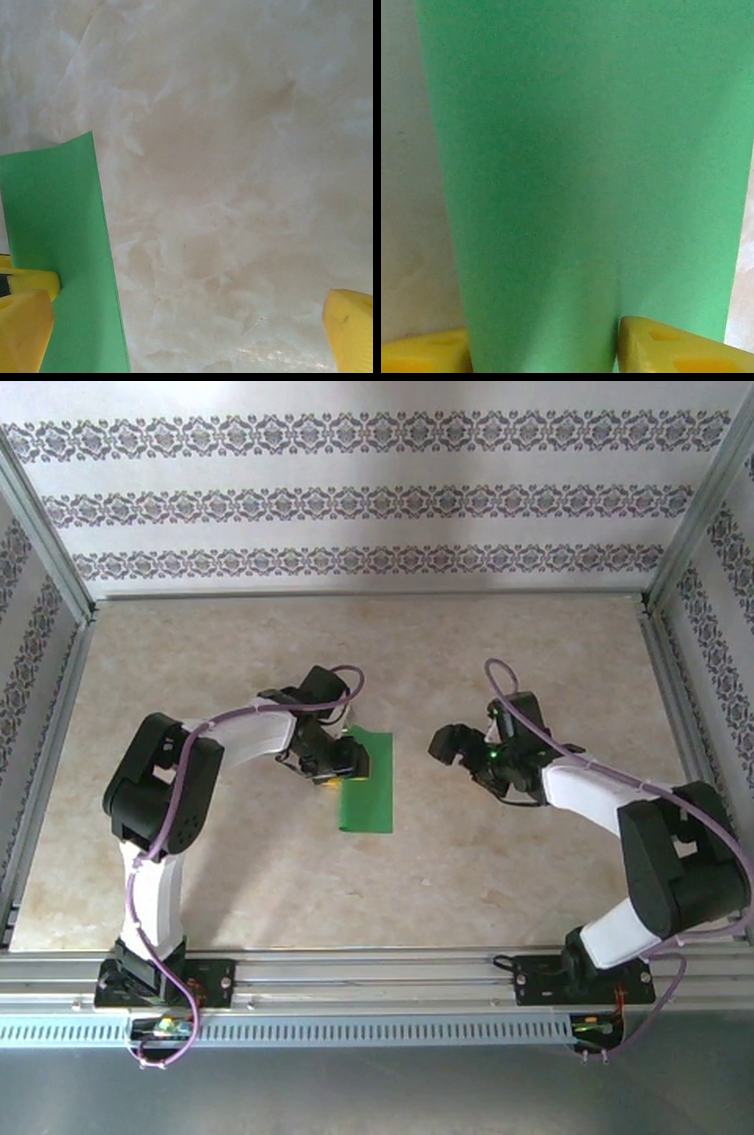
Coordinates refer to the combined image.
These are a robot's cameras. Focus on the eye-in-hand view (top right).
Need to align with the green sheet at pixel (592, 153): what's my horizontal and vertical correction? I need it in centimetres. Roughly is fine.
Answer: right 1 cm, then up 5 cm
